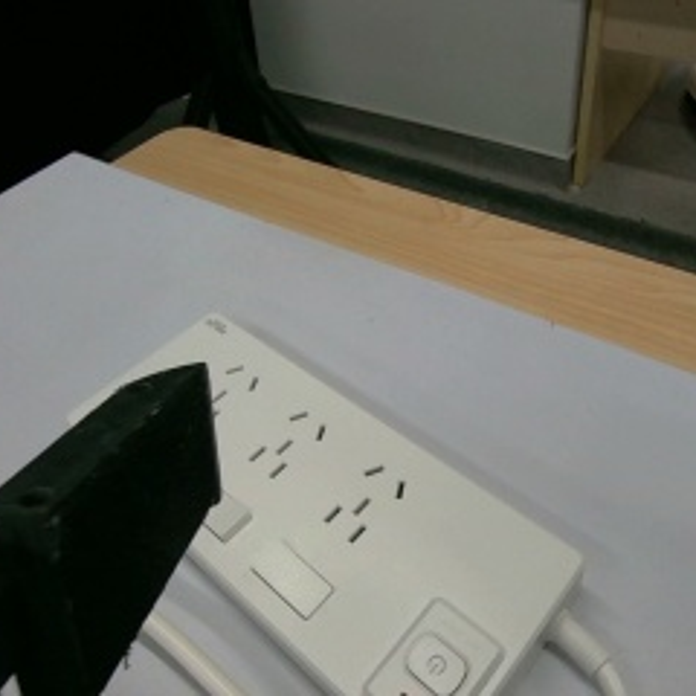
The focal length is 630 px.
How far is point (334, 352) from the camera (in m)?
0.326
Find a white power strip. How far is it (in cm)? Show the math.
Location: (407, 587)
Edges: (253, 613), (379, 422)
Apparent size = sqrt((379 - 253)^2 + (613 - 422)^2) = 229 px
True size: about 8.5 cm
Depth = focal length * true size / apparent size = 630 * 8.5 / 229 = 23.4 cm
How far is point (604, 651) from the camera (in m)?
0.209
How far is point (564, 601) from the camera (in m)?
0.211
